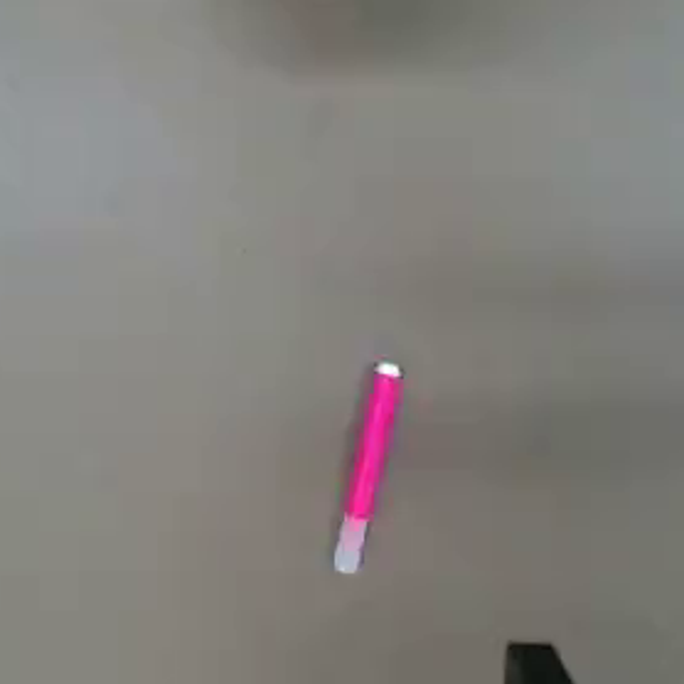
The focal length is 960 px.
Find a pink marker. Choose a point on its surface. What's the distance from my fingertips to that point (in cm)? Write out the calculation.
Where the fingertips would meet: at (229, 658), depth ≈ 15.6 cm
Pink marker: at (387, 377), depth ≈ 57.6 cm
Forward = object depth - fingertip depth = 57.6 - 15.6 = 42.0 cm
Right of the fingertips ≈ 7.3 cm
Down from the fingertips ≈ -3.3 cm
Distance = √(forward² + right² + down²) = √(42.0² + 7.3² + (-3.3)²) = 42.8 cm
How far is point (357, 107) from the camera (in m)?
0.563
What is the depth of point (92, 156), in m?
0.567
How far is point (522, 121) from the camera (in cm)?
56.5
